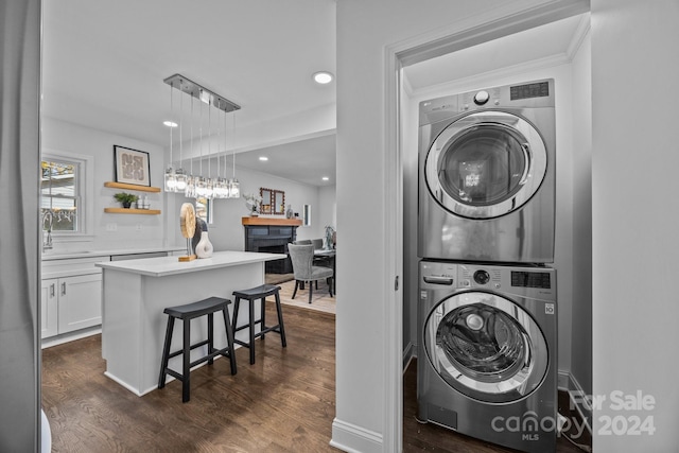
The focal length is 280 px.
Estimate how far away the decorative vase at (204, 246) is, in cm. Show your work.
Edges: (204, 231), (204, 258)
Physical size ~ 25.9 cm
Apparent size = 258 - 231 = 27 px
Distance = focal length * physical size / apparent size = 280 * 25.9 / 27 = 268.6 cm
